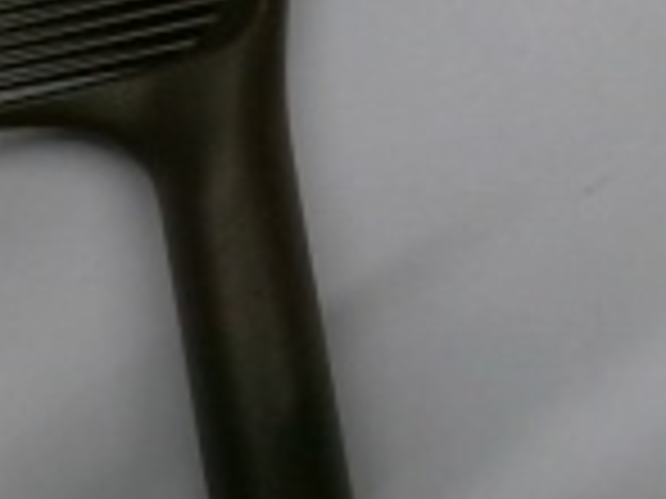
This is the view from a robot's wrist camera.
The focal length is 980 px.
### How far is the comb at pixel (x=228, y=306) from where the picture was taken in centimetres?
12.2cm

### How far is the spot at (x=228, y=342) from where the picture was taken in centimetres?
12.2cm

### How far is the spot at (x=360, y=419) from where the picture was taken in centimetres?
13.6cm

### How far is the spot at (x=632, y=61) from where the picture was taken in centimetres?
14.5cm

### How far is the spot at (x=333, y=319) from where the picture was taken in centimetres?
13.7cm

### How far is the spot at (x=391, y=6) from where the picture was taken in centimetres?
14.1cm

